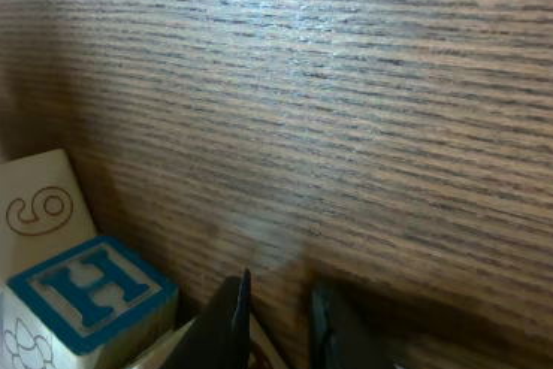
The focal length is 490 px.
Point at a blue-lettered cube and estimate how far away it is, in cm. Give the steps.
Location: (91, 302)
Edges: (4, 356), (163, 276)
Span in pixels = √((163 − 4)² + (356 − 276)²) = 178 px
Physical span ≈ 4.2 cm
Distance from the camera = focal length × physical span / span in pixels = 490 × 4.2 / 178 = 11.6 cm
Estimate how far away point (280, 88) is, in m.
0.09
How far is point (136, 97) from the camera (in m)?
0.12
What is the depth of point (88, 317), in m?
0.11
